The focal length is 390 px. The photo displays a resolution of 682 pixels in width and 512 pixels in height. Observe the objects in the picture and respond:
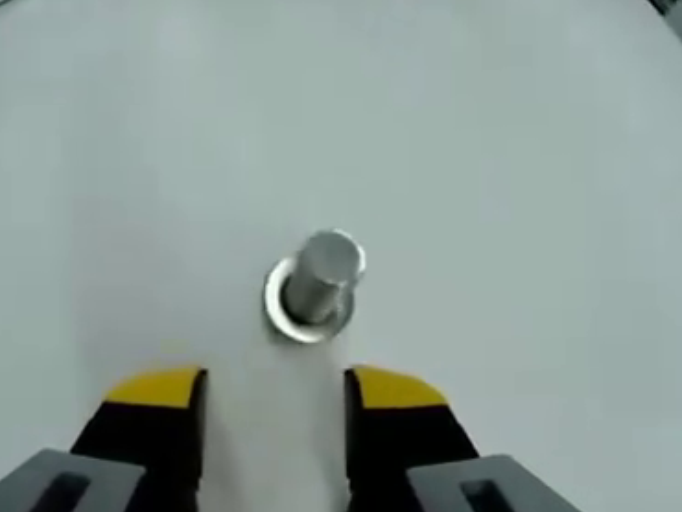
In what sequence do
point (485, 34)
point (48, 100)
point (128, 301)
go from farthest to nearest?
point (485, 34), point (48, 100), point (128, 301)

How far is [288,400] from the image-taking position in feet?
0.51

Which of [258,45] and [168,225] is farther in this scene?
[258,45]

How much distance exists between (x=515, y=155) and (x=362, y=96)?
0.10 meters

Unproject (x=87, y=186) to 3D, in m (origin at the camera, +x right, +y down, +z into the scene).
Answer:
(-0.127, -0.033, 0.166)

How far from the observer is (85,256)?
0.15 meters

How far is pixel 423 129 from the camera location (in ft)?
0.72

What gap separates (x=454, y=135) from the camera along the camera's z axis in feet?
0.73

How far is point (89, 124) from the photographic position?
17.8 cm

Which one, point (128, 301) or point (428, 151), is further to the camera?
point (428, 151)

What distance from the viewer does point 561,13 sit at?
1.103ft

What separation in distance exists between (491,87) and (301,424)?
0.799 feet

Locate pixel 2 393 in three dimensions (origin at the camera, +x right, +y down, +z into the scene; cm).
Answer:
(-14.9, 7.2, 12.3)

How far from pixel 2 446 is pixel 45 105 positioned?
0.20m

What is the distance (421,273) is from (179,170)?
129 millimetres

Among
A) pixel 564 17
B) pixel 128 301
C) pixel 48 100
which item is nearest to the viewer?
pixel 128 301

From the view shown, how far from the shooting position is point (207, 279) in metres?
0.17

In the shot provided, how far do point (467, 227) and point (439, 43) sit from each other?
15.0 cm

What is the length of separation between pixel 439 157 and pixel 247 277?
125 millimetres

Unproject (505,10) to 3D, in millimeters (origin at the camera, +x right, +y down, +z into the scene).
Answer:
(174, -225, 303)

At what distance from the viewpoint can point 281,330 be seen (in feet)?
0.50

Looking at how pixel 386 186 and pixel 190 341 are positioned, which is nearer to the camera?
pixel 190 341

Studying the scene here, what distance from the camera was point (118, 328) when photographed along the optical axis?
0.15 meters
